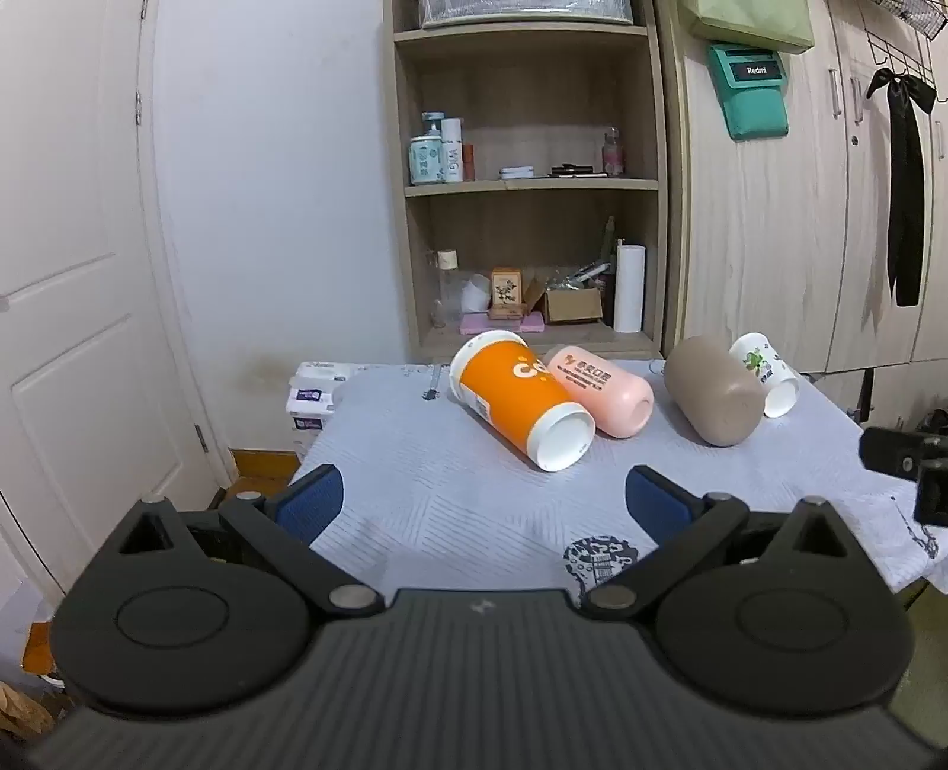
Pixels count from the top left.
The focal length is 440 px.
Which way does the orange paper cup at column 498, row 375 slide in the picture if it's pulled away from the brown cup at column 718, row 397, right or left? left
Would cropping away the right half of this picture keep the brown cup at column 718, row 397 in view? no
